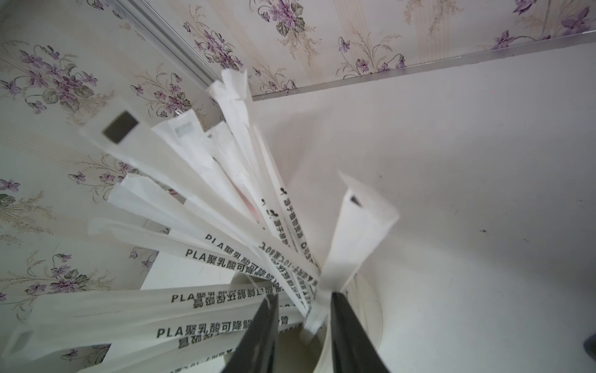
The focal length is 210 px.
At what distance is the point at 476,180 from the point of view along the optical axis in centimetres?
20.6

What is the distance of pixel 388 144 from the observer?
276 millimetres

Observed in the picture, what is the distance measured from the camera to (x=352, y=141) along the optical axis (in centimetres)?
31.1

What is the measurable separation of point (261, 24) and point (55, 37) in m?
0.386

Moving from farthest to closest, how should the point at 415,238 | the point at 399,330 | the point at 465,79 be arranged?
1. the point at 465,79
2. the point at 415,238
3. the point at 399,330

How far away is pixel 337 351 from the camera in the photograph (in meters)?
0.079

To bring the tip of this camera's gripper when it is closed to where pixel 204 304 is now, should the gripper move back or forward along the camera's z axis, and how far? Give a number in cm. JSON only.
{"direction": "forward", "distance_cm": 5.4}

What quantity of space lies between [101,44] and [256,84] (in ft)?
1.054

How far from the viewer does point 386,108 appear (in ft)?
0.994

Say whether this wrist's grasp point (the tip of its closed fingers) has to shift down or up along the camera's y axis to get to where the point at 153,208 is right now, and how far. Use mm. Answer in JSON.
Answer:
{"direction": "up", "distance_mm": 36}

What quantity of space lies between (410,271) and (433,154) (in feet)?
0.409

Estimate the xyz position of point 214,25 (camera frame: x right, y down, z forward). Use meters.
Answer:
(-0.179, -0.309, 0.434)

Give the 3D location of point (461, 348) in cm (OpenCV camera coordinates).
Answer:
(12.8, 12.1, 16.6)

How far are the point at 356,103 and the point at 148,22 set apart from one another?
0.497 m

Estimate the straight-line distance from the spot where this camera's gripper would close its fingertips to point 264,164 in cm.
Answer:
6.3

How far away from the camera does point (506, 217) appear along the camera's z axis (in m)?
0.183

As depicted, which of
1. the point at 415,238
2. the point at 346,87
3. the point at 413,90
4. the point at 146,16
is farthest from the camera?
the point at 146,16

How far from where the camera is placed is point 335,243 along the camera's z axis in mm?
72

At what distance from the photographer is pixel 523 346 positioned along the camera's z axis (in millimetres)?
150

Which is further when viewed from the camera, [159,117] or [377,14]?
[159,117]

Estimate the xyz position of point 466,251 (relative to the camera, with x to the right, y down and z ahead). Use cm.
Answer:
(15.0, 5.6, 18.8)

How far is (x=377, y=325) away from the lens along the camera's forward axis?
0.197 meters

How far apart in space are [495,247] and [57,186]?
69.6cm

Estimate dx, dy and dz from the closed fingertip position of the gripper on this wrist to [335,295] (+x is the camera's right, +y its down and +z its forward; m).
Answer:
(0.015, -0.006, -0.004)

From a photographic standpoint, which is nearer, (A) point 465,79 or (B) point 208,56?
(A) point 465,79

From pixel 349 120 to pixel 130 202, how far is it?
0.292 m

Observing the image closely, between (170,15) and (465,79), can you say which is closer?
(465,79)
